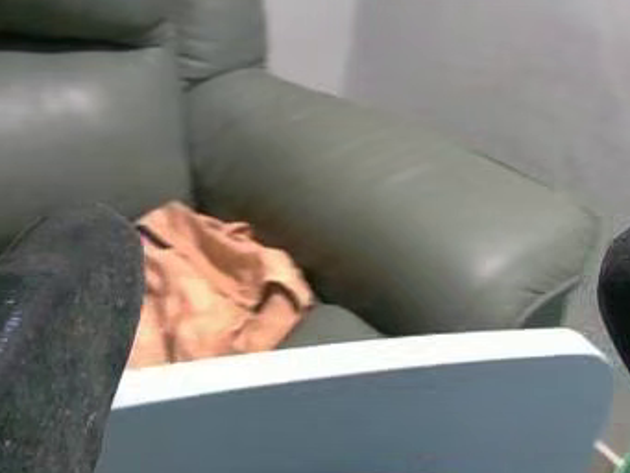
[request] Tell me the distance from the viewpoint to pixel (x=568, y=357).
[reply] It's roughly 0.458 m from the lens.
[request] which is deeper pixel (x=80, y=279) or pixel (x=213, y=355)
[reply] The more distant is pixel (x=213, y=355).
[request] Report the depth difference of pixel (x=159, y=117) with respect to pixel (x=407, y=206).
[reply] Roughly 0.136 m farther from the camera.
[request] At what distance from the camera does pixel (x=283, y=135) appear?
[reply] Somewhere near 0.901 m.
